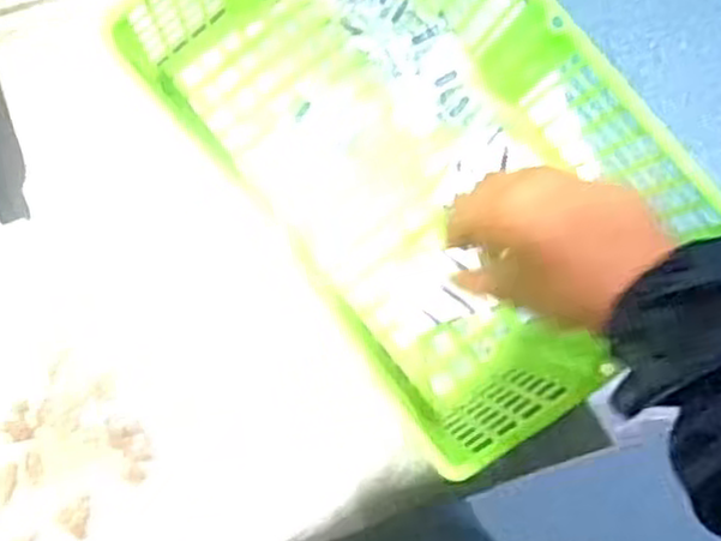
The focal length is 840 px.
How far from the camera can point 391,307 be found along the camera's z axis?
598 mm

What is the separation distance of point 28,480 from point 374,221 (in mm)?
301

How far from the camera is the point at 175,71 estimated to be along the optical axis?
1.972 ft

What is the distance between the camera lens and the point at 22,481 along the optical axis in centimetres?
40.0

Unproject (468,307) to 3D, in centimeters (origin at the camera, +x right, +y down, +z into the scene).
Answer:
(6.7, 2.5, 59.9)

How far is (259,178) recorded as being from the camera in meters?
0.596

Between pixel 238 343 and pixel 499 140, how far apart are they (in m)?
0.230

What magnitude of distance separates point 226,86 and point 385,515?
318mm

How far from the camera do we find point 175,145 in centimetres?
60.9

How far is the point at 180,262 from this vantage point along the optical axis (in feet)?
2.018

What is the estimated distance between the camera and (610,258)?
0.433 m

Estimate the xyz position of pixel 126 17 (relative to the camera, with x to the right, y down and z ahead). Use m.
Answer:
(-0.144, -0.157, 0.502)

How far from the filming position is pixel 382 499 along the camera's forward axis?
59.2cm

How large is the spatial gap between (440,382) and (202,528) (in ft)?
0.660

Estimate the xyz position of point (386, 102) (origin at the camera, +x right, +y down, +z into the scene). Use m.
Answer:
(0.014, -0.115, 0.599)

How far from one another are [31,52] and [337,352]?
0.320 meters

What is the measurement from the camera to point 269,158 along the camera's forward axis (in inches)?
23.44

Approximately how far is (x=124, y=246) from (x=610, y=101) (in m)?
0.329
